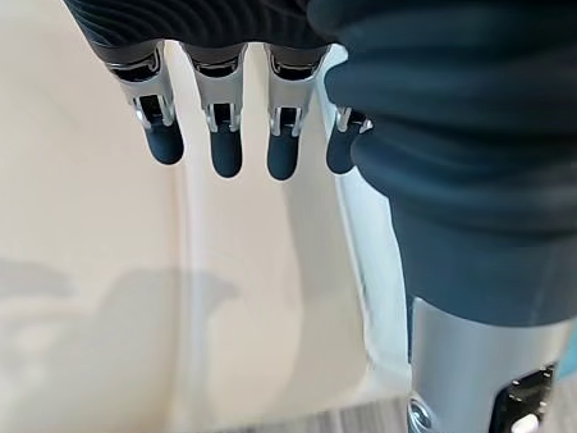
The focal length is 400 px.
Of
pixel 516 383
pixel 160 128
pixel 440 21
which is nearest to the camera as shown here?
pixel 440 21

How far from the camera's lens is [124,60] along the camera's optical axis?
0.391ft

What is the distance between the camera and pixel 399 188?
6.8 centimetres

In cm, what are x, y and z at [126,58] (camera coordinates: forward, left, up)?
(11.7, 4.7, 4.6)

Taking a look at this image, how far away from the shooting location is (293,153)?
0.199 m

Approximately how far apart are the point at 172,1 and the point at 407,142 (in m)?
0.058

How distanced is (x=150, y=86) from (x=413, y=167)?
110 millimetres

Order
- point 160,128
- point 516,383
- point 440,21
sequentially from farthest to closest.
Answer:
1. point 160,128
2. point 516,383
3. point 440,21

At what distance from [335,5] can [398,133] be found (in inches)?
0.84

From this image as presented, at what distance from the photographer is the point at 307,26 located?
10.0 centimetres

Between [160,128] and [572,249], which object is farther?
[160,128]

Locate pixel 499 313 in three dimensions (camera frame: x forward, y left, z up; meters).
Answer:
(0.067, -0.034, -0.016)

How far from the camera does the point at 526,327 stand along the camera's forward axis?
67mm

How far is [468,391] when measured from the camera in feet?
0.251

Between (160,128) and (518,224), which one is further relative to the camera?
(160,128)

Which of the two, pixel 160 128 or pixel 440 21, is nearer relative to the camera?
pixel 440 21

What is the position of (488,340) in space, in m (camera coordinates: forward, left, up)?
(0.070, -0.034, -0.021)

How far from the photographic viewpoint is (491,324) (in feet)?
0.224

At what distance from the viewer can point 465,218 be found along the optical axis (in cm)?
6.1

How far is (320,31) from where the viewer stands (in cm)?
7.3
